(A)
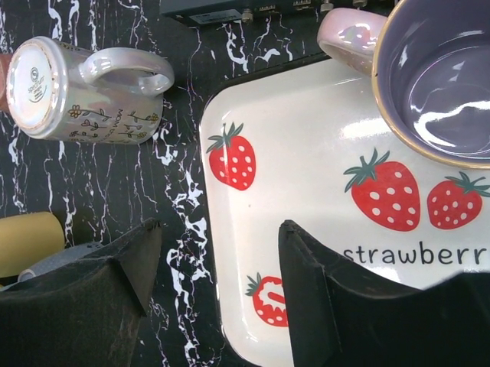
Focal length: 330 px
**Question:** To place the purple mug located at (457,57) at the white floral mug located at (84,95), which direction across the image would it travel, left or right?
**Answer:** left

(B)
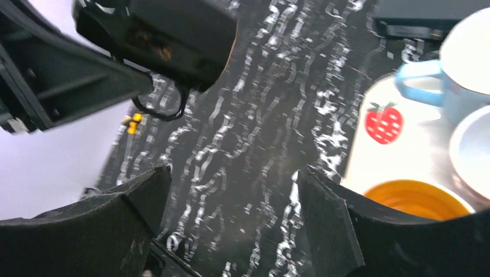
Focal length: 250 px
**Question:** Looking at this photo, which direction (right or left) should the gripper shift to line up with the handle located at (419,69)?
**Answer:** right

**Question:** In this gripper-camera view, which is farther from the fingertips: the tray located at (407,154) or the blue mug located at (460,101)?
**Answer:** tray

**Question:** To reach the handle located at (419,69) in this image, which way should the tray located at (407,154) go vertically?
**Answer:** up

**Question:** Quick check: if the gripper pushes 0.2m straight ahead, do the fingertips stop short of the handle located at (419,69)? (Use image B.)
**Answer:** No

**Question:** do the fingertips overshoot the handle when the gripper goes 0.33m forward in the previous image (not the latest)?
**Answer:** Yes

